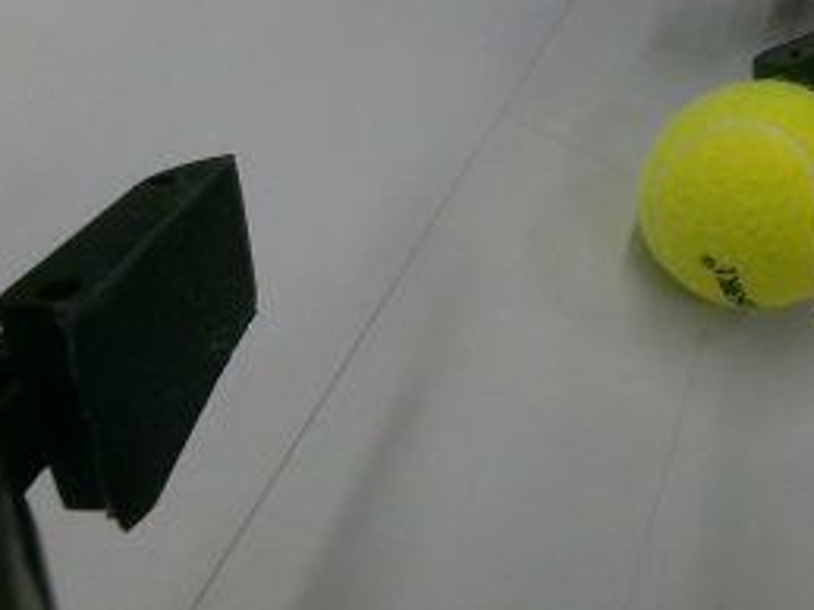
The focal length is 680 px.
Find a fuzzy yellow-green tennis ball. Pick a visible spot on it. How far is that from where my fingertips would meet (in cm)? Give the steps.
Where the fingertips would meet: pixel (523, 222), depth ≈ 10.8 cm
Fuzzy yellow-green tennis ball: pixel (755, 149), depth ≈ 17.5 cm
Forward = object depth - fingertip depth = 17.5 - 10.8 = 6.7 cm
Right of the fingertips ≈ 6.3 cm
Down from the fingertips ≈ -2.2 cm
Distance = sqrt(forward^2 + right^2 + down^2) = sqrt(6.7^2 + 6.3^2 + (-2.2)^2) = 9.5 cm
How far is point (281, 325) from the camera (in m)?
0.19
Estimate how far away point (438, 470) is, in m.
0.17
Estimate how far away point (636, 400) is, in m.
0.20
